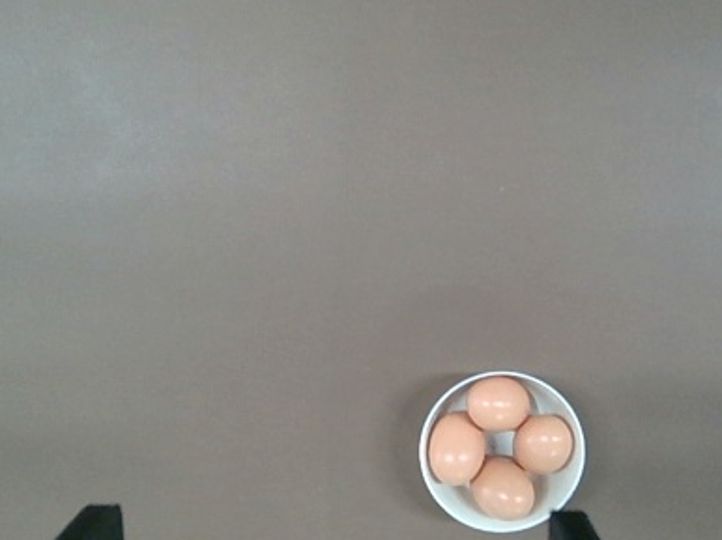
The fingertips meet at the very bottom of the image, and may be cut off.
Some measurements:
What distance lies between the bowl at pixel (429, 473) and the tips of the gripper? No need to be exact.

roughly 38 cm

